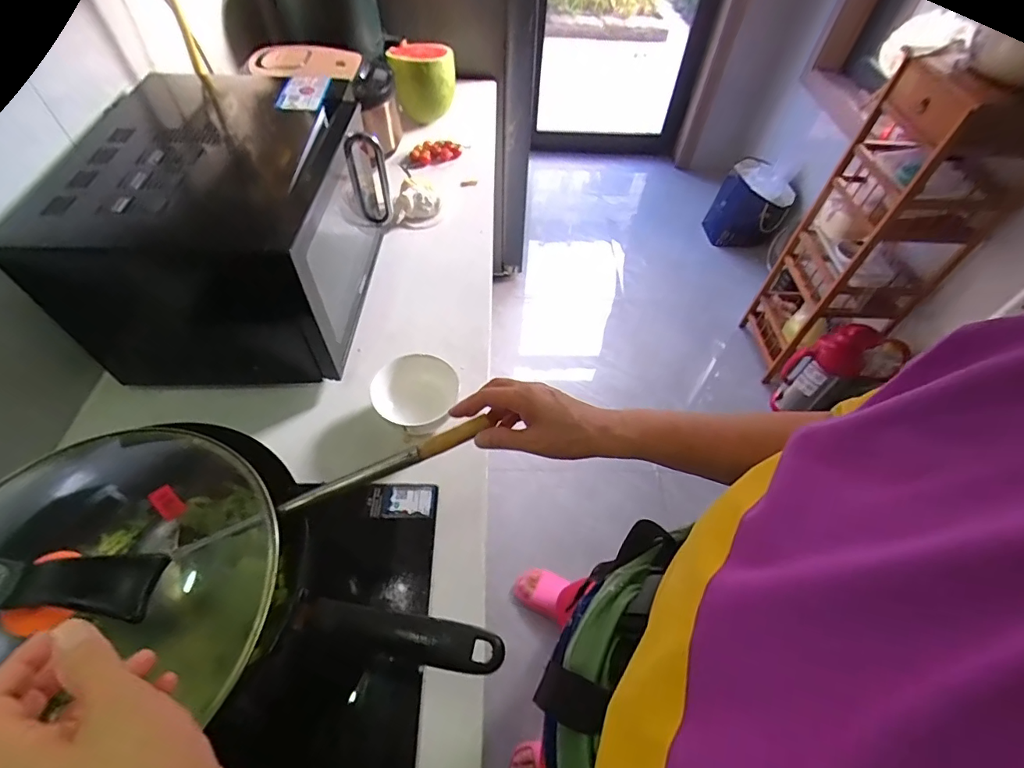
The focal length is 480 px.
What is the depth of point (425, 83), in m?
1.109
